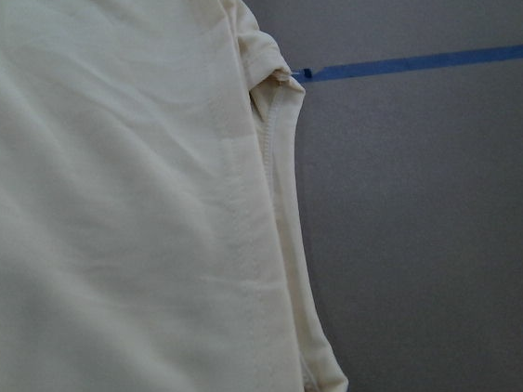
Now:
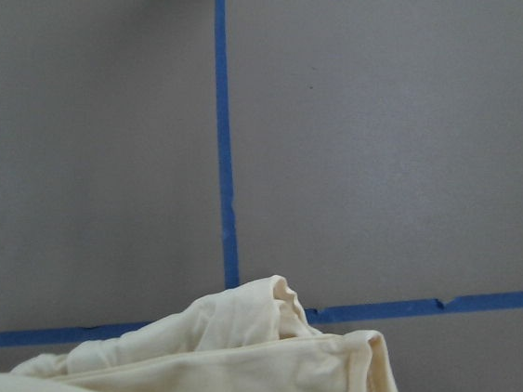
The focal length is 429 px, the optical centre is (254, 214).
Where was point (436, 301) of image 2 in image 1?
[305, 70]
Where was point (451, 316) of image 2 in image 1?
[319, 81]
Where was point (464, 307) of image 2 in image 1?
[334, 74]
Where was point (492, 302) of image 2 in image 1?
[364, 68]
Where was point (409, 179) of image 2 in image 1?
out of view
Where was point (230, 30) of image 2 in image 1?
out of view
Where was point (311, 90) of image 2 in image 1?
out of view
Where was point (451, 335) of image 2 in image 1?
[317, 97]
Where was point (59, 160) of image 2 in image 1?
out of view
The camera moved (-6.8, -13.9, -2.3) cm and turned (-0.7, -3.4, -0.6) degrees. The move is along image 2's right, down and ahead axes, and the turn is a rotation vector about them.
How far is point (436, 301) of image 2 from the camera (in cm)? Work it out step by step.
Same point in image 1: (305, 70)
Lens distortion: small
With the camera's turn undone = (305, 70) rotated by (0.7, 3.4, 0.6) degrees = (333, 63)
Parallax in y = 63 − 301 = -238 px
Pixels from centre = 63 − 214 = -151 px
Depth = (focal length × move down − pixels from centre × move ahead) ÷ parallax = (429 × (-13.9) − (-151) × (-2.3)) ÷ (-238) = (-5963.1 − 347.3) ÷ (-238) = -6310.4 ÷ (-238) = 26.5 cm
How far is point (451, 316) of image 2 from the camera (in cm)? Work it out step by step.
Same point in image 1: (319, 81)
Lens distortion: small
With the camera's turn undone = (319, 81) rotated by (0.7, 3.4, 0.6) degrees = (347, 75)
Parallax in y = 75 − 316 = -241 px
Pixels from centre = 75 − 214 = -139 px
Depth = (focal length × move down − pixels from centre × move ahead) ÷ parallax = (429 × (-13.9) − (-139) × (-2.3)) ÷ (-241) = (-5963.1 − 319.7) ÷ (-241) = -6282.8 ÷ (-241) = 26.1 cm
